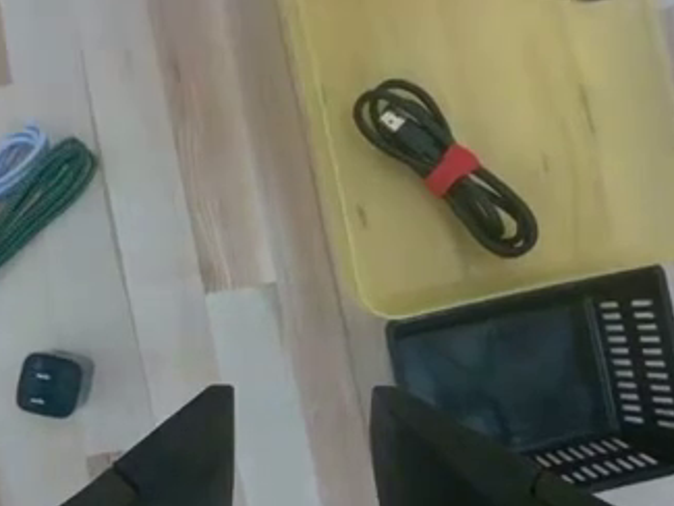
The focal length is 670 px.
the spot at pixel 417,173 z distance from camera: 41.0 centimetres
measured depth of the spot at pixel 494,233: 40.3 centimetres
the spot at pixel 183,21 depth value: 40.6 centimetres
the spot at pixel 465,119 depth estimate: 43.2 centimetres
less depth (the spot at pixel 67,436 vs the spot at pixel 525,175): the spot at pixel 67,436
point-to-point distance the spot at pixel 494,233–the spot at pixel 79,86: 25.9 centimetres
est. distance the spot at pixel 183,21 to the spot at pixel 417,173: 16.8 centimetres
